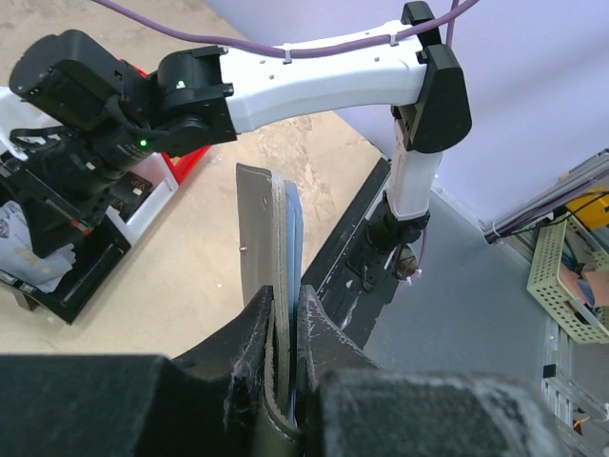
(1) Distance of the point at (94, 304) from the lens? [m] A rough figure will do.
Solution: Roughly 0.47 metres from the viewpoint.
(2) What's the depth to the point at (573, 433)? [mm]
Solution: Approximately 714 millimetres.
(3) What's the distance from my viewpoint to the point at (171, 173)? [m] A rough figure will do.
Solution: It's roughly 0.55 metres from the lens.
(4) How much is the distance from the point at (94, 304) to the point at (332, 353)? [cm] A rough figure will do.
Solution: Estimated: 48 centimetres.
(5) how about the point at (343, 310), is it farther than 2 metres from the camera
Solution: no
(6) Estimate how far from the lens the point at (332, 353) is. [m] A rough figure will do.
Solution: The depth is 0.08 metres.
